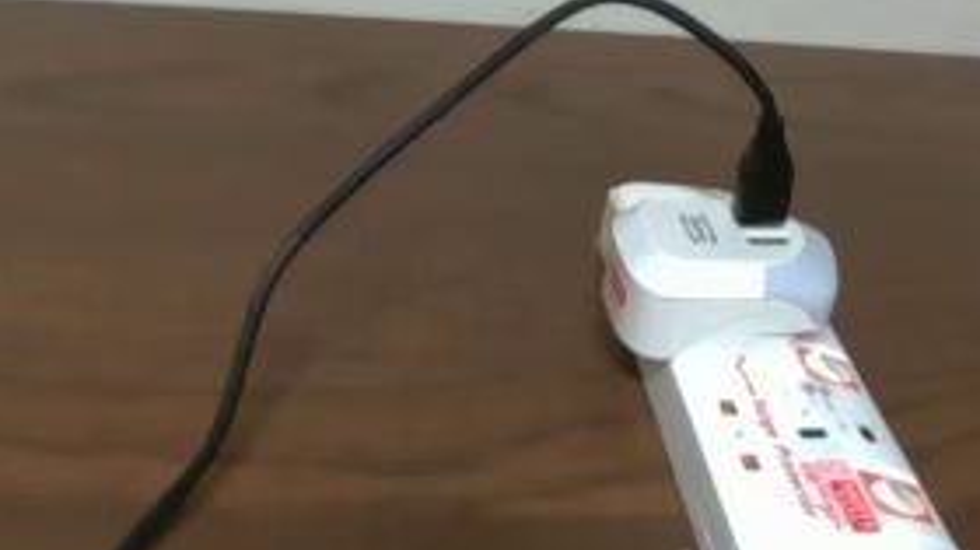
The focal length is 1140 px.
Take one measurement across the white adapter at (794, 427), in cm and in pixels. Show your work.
Real span ≈ 6.1 cm
Edges: (678, 470), (868, 400)
Span in the image = √((868 - 678)² + (470 - 400)²) = 202 px
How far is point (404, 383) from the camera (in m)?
0.37
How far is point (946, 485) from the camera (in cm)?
35.0
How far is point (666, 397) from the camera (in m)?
0.35
